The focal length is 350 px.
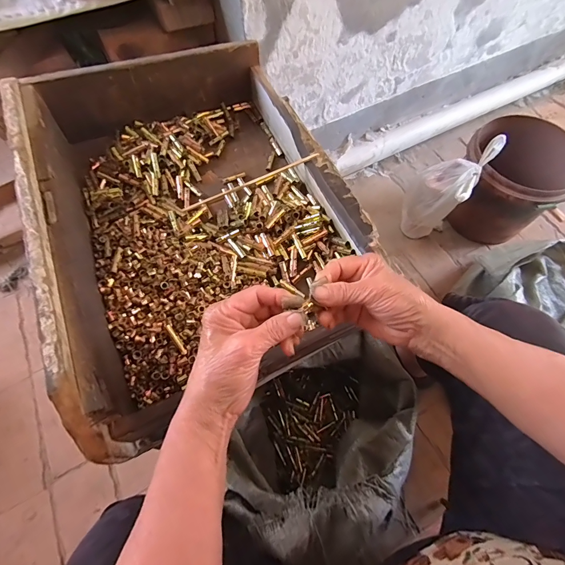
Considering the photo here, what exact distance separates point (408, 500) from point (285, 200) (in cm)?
63.4

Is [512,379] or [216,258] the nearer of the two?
[512,379]

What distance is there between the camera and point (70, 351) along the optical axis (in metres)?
0.327

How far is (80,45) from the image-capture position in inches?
30.09

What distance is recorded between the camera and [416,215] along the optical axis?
0.879 meters

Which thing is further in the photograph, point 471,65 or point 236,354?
point 471,65

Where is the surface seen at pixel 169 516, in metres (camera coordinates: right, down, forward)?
(-0.079, 0.165, 0.272)

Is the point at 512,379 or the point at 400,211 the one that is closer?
the point at 512,379

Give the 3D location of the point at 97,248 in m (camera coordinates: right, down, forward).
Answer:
(-0.238, -0.048, 0.468)

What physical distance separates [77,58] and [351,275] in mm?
849

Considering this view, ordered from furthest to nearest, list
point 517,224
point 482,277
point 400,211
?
point 400,211 > point 517,224 > point 482,277

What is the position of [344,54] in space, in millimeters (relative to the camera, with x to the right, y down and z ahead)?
(143, -528, 752)

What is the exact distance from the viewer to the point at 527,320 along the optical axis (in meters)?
0.385

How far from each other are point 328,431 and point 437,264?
0.542m

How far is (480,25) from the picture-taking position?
0.847 m

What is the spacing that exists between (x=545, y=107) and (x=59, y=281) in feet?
5.150

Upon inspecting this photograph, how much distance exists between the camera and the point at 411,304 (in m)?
0.323

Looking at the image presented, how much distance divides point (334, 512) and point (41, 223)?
1.721 feet

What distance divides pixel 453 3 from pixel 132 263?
0.926 m

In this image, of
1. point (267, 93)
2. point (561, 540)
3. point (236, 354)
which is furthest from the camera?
point (267, 93)

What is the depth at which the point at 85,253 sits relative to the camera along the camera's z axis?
0.438 metres

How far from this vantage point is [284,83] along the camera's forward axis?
2.454ft

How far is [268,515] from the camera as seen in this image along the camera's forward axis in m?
0.526
